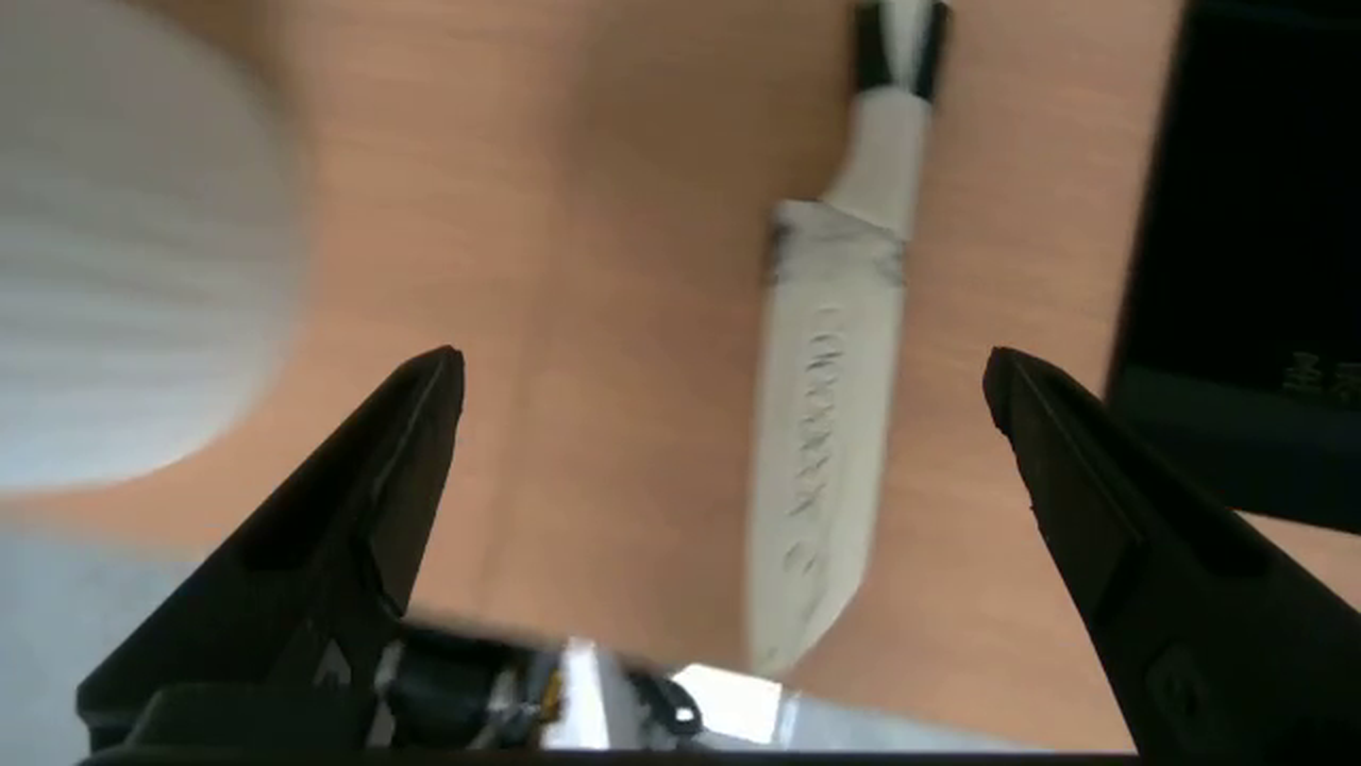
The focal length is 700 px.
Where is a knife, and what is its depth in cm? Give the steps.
Position in the image: (843, 232)
Endpoints: (764, 324), (899, 344)
Span in pixels = sqrt((899 - 764)**2 + (344 - 324)**2) = 136 px
Actual span ~ 4.7 cm
Depth = focal length * actual span / span in pixels = 700 * 4.7 / 136 = 24.2 cm
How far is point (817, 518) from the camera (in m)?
0.242
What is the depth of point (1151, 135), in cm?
25.0
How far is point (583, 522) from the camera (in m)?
0.254
